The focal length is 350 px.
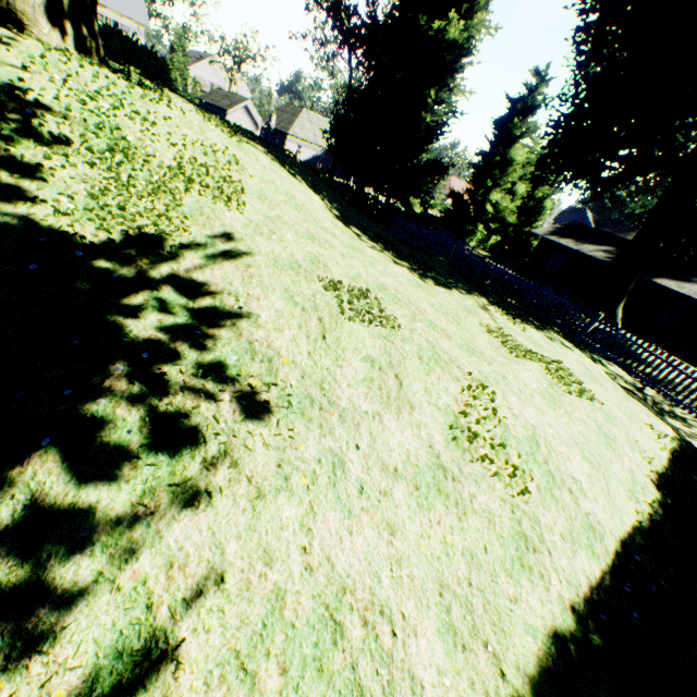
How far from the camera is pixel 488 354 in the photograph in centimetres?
719

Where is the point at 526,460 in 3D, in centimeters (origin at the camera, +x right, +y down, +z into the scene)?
(270, 169, 528)

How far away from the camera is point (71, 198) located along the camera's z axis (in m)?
4.98

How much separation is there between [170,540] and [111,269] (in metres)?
3.49

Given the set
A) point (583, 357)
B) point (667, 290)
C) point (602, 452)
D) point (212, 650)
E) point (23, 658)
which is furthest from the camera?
point (667, 290)

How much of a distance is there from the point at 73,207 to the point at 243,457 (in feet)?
14.4

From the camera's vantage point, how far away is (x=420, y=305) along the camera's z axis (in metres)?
7.60

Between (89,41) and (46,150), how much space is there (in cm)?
532

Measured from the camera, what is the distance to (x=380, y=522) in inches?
151

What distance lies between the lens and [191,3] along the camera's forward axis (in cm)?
4625

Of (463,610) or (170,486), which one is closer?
(170,486)

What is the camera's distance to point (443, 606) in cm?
375

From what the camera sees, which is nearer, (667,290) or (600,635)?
(600,635)

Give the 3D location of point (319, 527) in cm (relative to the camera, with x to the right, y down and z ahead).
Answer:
(-29, 179, 349)

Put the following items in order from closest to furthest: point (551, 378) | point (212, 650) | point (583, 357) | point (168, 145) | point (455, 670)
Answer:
1. point (212, 650)
2. point (455, 670)
3. point (168, 145)
4. point (551, 378)
5. point (583, 357)

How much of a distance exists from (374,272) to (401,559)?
5.85 meters

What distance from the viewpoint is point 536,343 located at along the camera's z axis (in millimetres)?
9945

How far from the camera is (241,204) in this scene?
722cm

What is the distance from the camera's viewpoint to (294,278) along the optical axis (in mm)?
5801

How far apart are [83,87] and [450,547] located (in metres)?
10.1

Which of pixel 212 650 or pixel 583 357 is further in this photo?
pixel 583 357

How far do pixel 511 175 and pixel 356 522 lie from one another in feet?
130

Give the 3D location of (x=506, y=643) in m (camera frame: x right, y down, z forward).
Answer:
(1.75, 3.25, 3.85)
